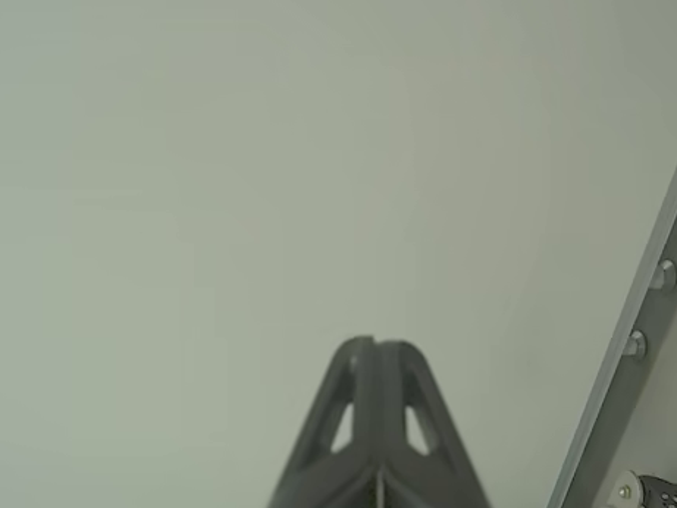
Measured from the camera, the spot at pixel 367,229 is 28.2 in away.
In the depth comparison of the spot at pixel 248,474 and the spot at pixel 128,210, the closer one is the spot at pixel 128,210.
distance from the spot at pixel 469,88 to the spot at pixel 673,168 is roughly 9.1 in
